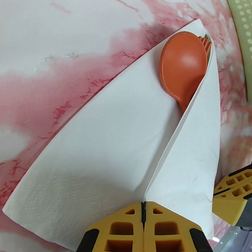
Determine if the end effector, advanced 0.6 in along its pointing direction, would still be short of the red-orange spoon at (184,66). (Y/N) Y
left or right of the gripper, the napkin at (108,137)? Left, judging by the image.
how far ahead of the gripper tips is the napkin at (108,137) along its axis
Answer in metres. Around 0.008 m to go.
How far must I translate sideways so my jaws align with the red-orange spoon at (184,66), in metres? 0.032 m right to line up with the red-orange spoon at (184,66).
